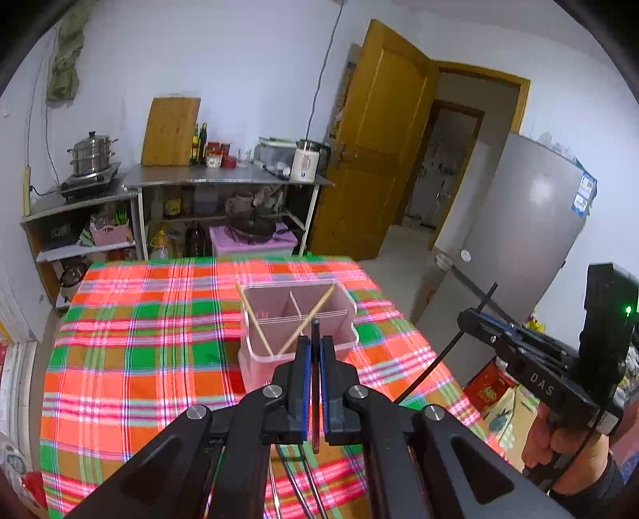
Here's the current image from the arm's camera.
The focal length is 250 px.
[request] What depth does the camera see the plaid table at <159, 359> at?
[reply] ~31.6 cm
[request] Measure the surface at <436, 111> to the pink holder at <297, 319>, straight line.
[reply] ~372.0 cm
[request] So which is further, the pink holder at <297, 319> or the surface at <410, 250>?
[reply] The surface at <410, 250>
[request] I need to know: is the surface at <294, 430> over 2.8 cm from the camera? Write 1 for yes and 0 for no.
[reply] 1
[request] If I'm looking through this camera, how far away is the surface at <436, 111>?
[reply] ~255.7 cm
